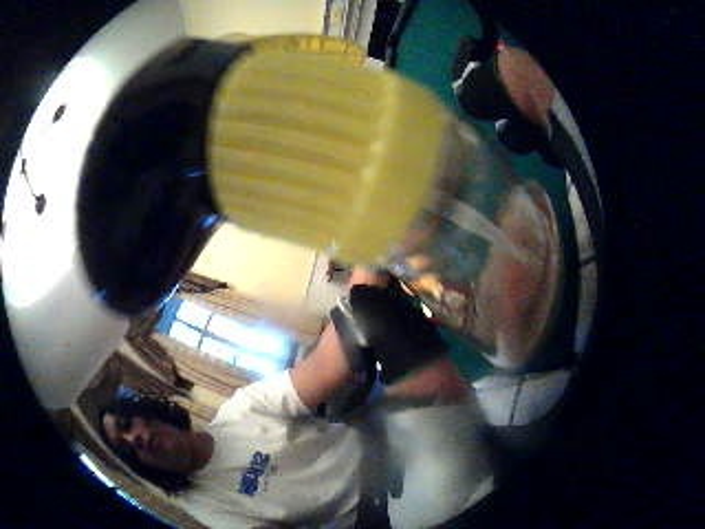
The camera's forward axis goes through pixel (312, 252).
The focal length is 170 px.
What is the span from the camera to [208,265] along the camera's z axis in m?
2.496

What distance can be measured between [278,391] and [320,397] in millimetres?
100

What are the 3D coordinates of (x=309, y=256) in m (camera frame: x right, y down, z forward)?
(-0.046, 0.060, 2.607)

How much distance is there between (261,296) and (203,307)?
3.081 ft

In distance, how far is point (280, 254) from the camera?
8.505 feet

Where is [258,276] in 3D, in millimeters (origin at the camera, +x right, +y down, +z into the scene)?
(-822, 365, 2535)

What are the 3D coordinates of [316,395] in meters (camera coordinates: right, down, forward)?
(0.007, 0.301, 0.291)

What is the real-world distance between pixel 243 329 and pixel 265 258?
3.745 feet

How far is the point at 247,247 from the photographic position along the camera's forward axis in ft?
8.439

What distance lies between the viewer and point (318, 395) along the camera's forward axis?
29.0 centimetres

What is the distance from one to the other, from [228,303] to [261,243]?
3.436ft

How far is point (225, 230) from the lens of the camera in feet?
8.425

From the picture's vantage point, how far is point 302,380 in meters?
0.314

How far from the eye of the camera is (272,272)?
255.5cm

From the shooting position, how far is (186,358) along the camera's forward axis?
6.086 ft

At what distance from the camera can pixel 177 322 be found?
2188mm
